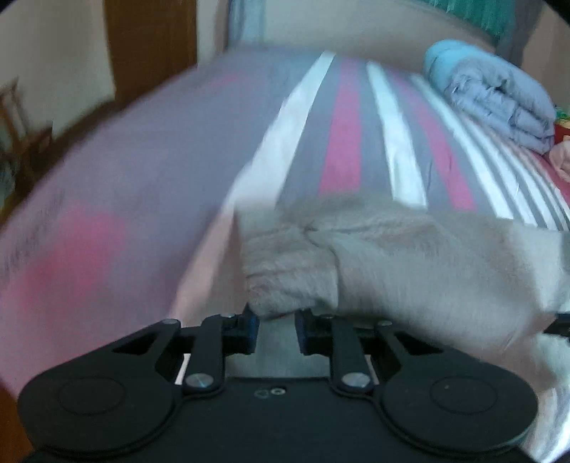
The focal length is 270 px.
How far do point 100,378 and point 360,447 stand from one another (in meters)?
0.066

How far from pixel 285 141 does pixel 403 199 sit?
0.630 feet

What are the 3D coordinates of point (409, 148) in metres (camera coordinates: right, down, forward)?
(0.240, -0.175, 0.415)

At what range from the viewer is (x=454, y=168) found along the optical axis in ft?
1.299

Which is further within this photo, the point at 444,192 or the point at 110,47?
the point at 110,47

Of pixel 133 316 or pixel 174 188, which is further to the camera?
pixel 174 188

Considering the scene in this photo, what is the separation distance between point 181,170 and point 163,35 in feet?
5.510

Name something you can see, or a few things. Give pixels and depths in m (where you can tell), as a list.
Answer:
- bed (349,142): 0.397 m
- pants (410,264)
- folded grey-blue quilt (498,103)

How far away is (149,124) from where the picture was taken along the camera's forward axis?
39.5 centimetres

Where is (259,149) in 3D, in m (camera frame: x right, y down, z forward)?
(-0.026, -0.137, 0.361)

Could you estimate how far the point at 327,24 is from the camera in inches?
44.06

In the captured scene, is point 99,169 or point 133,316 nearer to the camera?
point 133,316

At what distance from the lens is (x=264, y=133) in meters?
0.390

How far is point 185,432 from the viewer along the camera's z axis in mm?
42

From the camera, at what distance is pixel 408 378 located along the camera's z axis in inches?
2.26

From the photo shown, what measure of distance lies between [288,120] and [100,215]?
33.5 cm

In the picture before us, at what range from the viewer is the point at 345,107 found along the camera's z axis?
0.493 meters

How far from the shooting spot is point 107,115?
1441 mm
